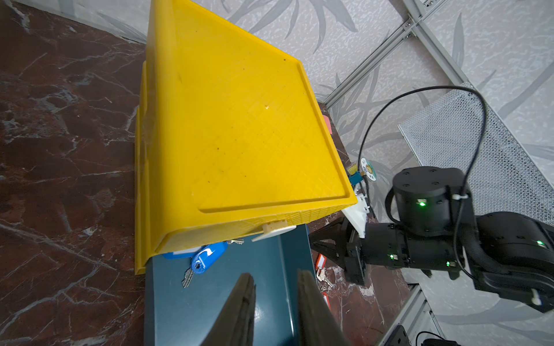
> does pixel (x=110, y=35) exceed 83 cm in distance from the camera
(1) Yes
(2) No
2
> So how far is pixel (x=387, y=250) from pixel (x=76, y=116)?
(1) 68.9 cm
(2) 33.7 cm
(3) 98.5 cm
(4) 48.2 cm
4
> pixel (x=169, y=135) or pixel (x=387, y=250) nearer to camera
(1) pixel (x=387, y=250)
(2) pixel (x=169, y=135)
2
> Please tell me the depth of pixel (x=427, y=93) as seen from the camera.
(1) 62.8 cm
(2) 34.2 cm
1
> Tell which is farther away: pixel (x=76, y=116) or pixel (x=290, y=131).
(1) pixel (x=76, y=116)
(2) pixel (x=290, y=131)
1
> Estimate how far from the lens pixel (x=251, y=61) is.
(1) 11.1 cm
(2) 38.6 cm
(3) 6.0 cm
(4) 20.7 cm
4
